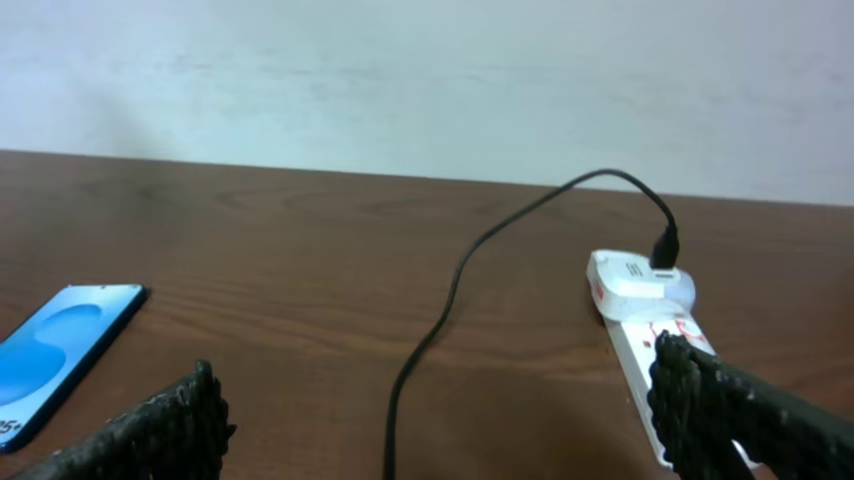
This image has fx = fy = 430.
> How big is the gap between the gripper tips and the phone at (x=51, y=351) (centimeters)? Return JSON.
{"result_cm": 35.3}
